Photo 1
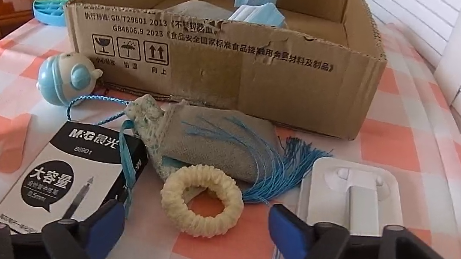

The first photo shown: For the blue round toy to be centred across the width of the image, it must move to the right.
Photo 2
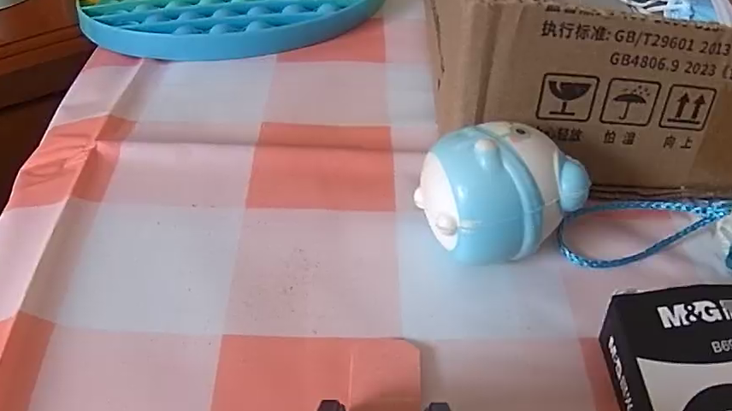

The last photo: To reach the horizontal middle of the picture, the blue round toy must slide left.
